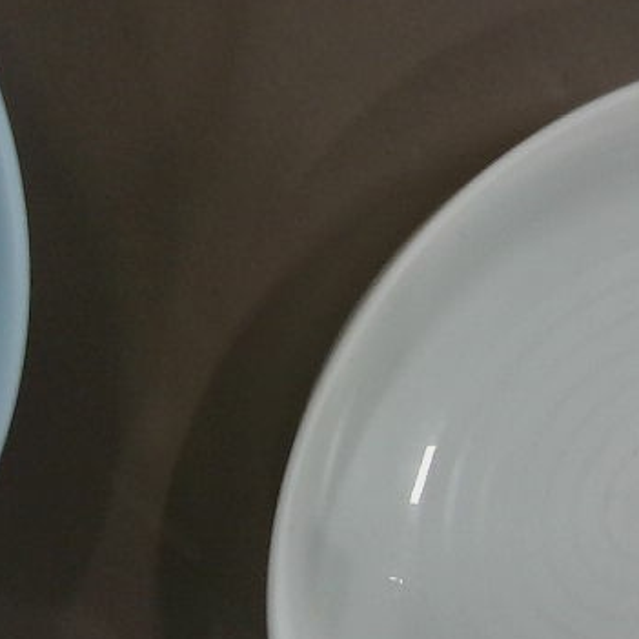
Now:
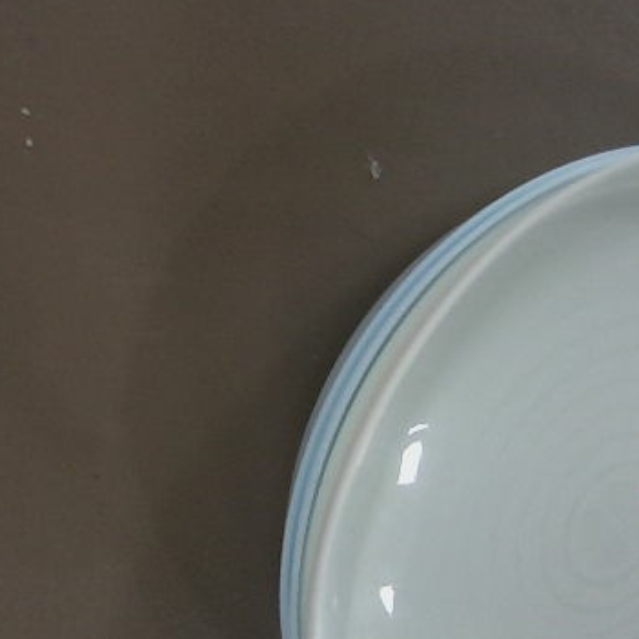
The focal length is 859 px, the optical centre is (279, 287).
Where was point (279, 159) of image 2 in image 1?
out of view
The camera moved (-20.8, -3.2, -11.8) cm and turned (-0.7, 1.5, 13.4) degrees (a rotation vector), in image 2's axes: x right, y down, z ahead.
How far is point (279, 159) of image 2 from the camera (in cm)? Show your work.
Same point in image 1: out of view, so can't triangulate
Depth ≈ 18.3 cm
